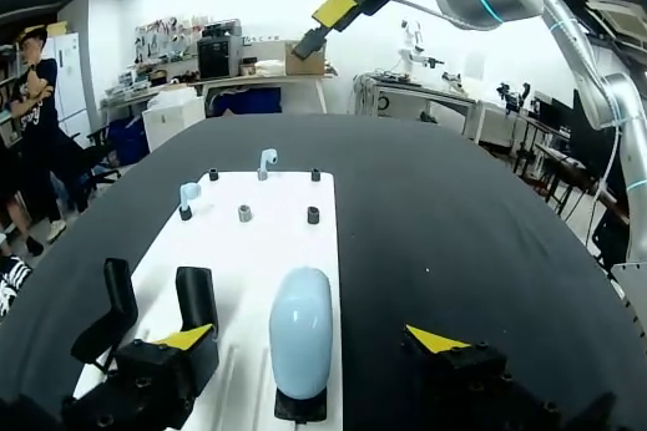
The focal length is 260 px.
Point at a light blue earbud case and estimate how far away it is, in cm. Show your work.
Position in the image: (301, 331)
Edge pixels: (269, 333), (332, 333)
Size in pixels = 332 - 269 = 63 px
Real size ≈ 2.3 cm
Distance from the camera = focal length * real size / size in pixels = 260 * 2.3 / 63 = 9.5 cm
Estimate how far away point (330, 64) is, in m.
2.469
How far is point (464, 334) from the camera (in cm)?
14.6
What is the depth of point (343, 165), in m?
0.350
